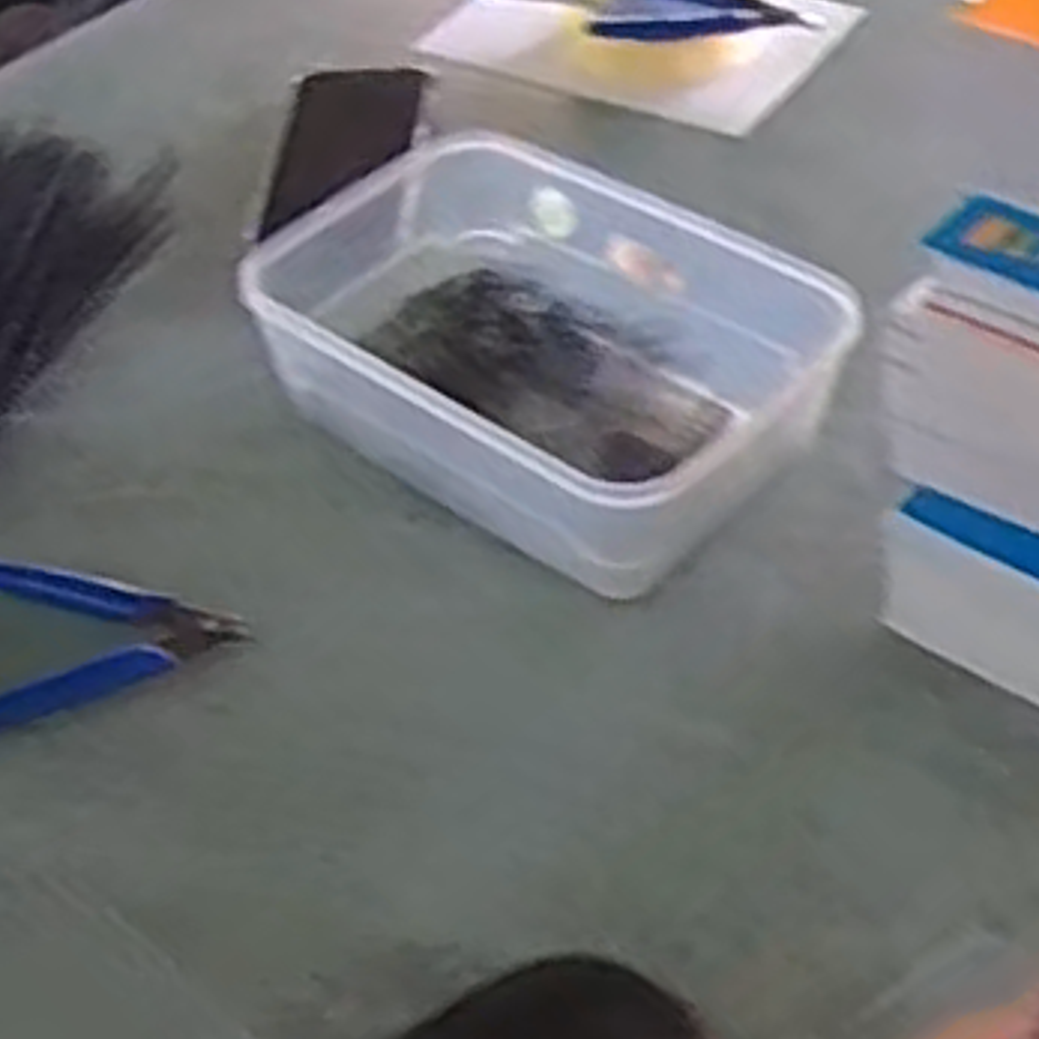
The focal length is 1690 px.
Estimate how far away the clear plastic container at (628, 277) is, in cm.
72.9
